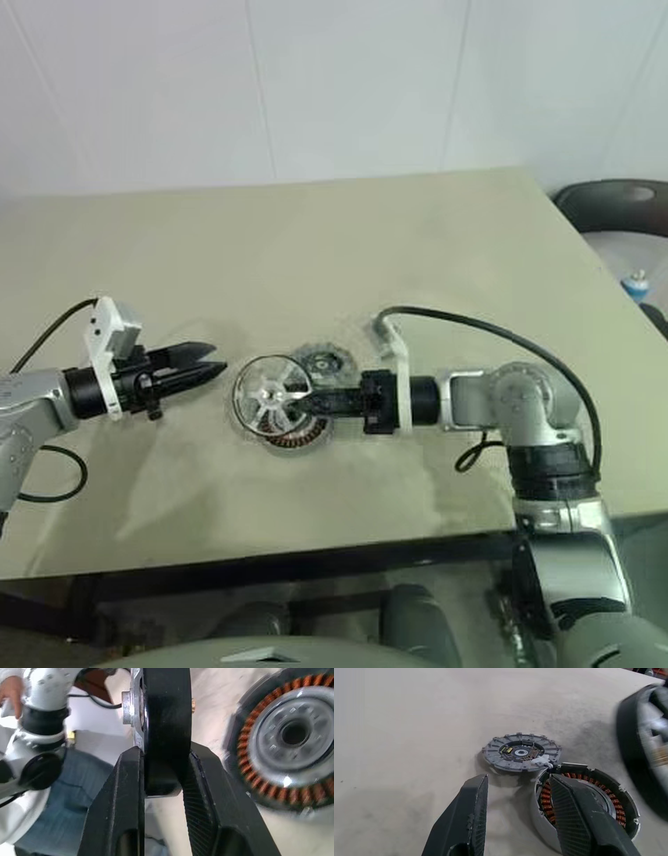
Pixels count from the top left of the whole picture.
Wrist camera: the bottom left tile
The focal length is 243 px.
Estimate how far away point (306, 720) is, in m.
0.145
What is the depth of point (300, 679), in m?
0.152
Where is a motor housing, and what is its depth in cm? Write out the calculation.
Pixel: (290, 736)
Edge pixels: (281, 669), (281, 810)
Apparent size = 810 − 669 = 141 px
Real size ≈ 9.1 cm
Distance = focal length × real size ÷ apparent size = 243 × 9.1 ÷ 141 = 15.7 cm
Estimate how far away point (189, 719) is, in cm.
7.8
